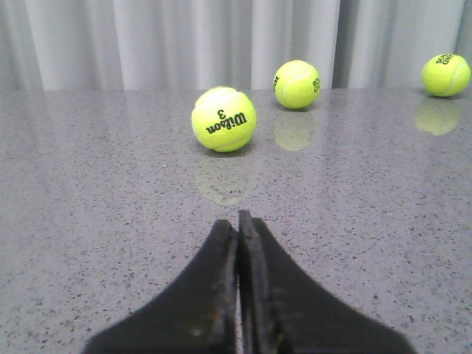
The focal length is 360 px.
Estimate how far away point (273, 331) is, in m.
0.066
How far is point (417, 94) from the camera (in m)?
0.586
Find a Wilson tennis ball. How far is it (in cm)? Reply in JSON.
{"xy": [223, 119], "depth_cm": 35.9}
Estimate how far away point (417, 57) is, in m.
0.647
